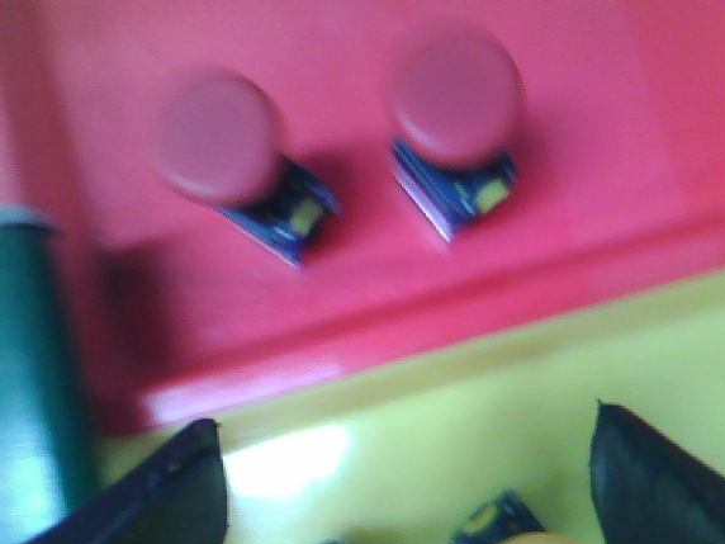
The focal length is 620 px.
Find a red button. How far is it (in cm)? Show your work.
Location: (458, 91)
Opposite edges: (456, 31), (456, 168)
Span in the image = 168 - 31 = 137 px
Actual span: about 3.9 cm
Depth = focal length * actual span / span in the image = 620 * 3.9 / 137 = 17.6 cm
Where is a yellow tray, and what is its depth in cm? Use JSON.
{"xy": [378, 459], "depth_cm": 24.2}
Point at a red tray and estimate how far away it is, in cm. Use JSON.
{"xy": [663, 157], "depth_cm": 25.9}
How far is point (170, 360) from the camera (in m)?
0.248
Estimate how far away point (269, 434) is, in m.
0.240
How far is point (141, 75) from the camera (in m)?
0.271
